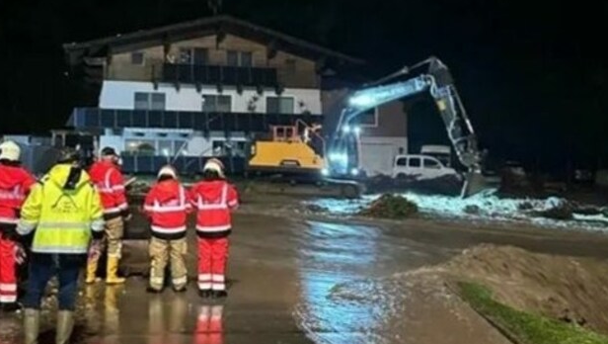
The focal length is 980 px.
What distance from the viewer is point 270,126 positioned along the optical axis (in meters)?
50.5

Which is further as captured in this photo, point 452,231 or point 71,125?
point 71,125

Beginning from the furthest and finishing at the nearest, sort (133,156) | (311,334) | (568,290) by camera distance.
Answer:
(133,156)
(568,290)
(311,334)

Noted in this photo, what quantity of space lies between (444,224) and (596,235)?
13.0ft

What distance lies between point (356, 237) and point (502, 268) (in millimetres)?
5910

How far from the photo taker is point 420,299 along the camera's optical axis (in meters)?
12.6

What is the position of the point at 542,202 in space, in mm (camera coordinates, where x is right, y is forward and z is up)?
(8426, 34642, -1065)

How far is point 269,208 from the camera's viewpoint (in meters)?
30.4

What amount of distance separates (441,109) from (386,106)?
23.3 metres

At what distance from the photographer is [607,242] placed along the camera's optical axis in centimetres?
2398

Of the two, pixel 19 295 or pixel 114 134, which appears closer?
pixel 19 295

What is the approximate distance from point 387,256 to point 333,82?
38.3 metres

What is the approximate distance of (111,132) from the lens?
5029 cm

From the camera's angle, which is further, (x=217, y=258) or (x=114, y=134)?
(x=114, y=134)

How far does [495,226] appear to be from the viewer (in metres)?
26.6

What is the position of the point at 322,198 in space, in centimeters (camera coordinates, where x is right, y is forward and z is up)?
(66, 3548, -94)

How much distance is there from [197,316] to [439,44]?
191 ft

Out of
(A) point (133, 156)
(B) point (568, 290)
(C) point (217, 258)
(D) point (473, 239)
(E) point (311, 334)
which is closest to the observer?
(E) point (311, 334)

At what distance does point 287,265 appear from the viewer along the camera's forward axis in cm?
1633

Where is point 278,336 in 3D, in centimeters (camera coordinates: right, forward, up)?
(-26, 1030, -172)

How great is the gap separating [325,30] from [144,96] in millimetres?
19443

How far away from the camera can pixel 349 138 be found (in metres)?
38.9

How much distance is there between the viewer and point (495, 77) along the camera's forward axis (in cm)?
6349
